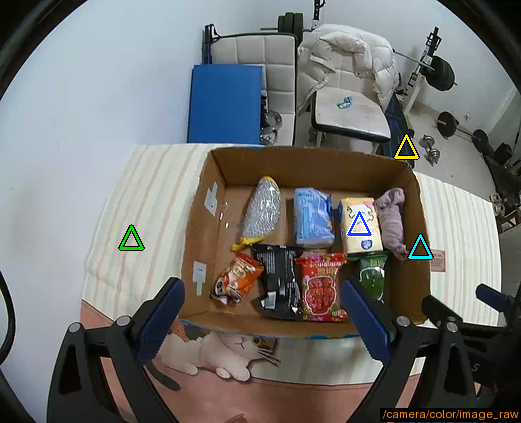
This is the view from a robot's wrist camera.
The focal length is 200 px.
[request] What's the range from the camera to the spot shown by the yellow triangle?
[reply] 44.6 in.
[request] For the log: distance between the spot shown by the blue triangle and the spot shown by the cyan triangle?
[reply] 4.3 in.
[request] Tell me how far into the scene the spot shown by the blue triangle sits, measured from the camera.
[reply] 11.5 in.
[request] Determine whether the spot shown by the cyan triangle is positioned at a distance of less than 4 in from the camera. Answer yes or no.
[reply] No.
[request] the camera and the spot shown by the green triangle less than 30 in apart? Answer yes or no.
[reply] Yes.
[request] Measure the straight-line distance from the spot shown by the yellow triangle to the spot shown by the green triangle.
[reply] 66.1 in.
